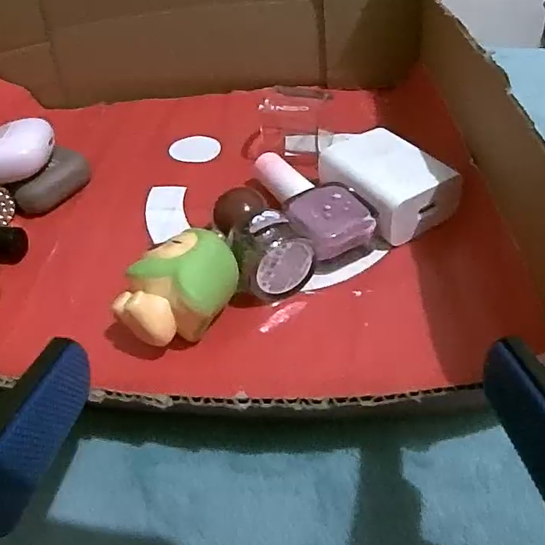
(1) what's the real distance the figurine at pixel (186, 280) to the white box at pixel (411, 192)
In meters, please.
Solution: Approximately 0.102 meters
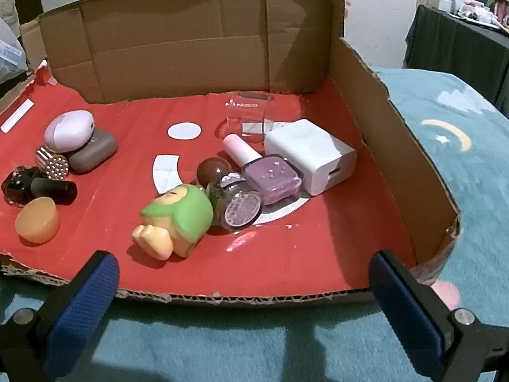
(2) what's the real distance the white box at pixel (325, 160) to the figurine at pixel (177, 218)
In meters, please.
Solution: Approximately 0.105 meters
